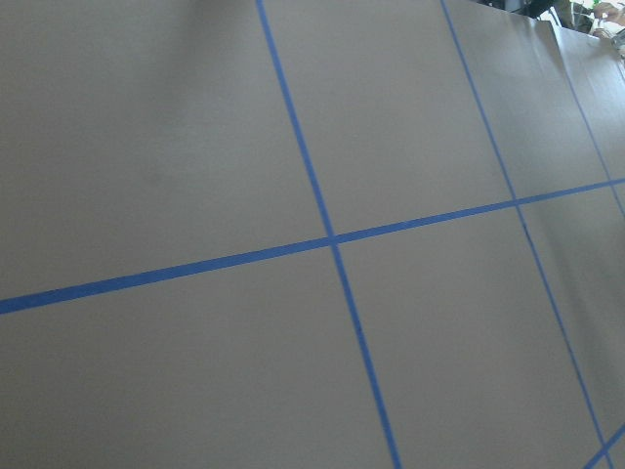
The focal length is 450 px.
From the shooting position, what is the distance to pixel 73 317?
0.342 meters

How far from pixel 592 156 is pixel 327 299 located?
0.794 m

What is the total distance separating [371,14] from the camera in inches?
26.28

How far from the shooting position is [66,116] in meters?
0.382

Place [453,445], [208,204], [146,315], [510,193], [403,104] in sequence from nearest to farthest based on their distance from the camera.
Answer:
[146,315]
[208,204]
[453,445]
[403,104]
[510,193]

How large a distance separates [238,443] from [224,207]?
212mm

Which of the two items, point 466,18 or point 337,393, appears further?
point 466,18

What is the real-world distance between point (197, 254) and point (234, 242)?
0.040m

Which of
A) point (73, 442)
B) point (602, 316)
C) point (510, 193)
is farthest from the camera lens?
point (602, 316)

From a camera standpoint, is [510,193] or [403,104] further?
[510,193]

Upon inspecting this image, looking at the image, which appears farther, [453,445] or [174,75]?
[453,445]

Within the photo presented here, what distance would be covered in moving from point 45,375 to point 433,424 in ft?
1.278

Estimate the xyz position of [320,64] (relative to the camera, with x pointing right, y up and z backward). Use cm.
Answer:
(1.0, 21.8, -57.6)

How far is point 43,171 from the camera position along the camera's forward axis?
360mm

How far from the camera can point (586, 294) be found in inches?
30.76

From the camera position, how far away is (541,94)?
2.991 ft

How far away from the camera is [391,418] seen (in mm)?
477

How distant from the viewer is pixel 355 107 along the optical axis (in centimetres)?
58.9

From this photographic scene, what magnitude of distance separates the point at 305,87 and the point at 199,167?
0.188 m

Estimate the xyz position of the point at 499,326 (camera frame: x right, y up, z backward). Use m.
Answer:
(0.257, -0.124, -0.623)

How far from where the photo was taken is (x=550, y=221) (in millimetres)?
784

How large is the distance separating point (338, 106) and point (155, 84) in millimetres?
228

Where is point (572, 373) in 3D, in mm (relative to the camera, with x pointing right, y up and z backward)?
(397, -209, -689)
